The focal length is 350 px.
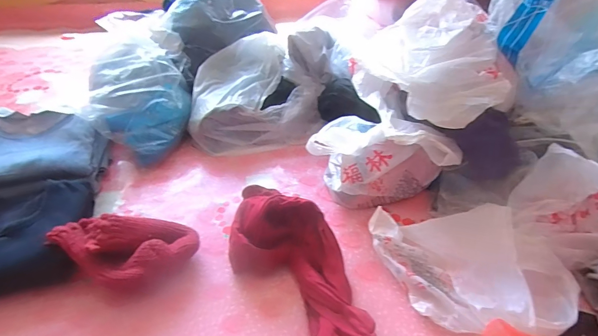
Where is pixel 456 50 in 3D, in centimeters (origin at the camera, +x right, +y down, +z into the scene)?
(30.1, -22.5, 67.6)

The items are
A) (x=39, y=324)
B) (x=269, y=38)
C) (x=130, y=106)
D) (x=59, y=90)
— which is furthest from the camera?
(x=59, y=90)

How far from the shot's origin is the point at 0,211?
2.145 feet

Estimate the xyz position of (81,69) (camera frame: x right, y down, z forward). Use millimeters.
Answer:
(-823, -374, 1336)

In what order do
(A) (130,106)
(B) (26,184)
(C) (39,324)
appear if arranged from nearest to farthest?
(C) (39,324)
(B) (26,184)
(A) (130,106)

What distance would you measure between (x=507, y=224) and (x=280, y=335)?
17.50 inches

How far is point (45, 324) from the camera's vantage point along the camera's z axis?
1.866 ft

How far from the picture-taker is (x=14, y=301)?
23.12 inches

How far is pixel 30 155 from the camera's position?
2.476 ft

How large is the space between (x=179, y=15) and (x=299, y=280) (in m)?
0.80

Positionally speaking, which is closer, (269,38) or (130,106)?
(130,106)

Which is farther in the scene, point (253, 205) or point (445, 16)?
point (445, 16)

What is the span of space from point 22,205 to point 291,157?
22.56 inches

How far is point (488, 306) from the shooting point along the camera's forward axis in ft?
1.77

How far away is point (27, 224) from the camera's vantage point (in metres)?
0.65

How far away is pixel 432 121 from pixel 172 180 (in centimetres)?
59.8

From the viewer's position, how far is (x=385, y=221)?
0.68 metres

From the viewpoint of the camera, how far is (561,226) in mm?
645

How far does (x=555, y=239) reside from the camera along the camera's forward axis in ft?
2.12

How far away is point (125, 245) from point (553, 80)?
886mm

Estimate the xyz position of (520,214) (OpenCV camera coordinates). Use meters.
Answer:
(0.431, 0.090, 0.686)

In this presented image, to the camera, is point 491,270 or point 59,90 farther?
point 59,90

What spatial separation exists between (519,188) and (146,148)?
81.6 centimetres
